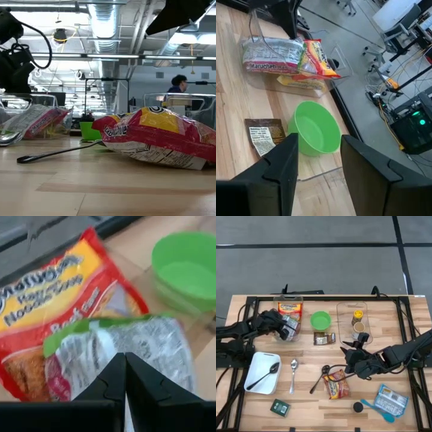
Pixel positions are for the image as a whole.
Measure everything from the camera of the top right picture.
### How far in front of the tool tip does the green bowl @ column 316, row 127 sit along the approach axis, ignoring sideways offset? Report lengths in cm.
31.4

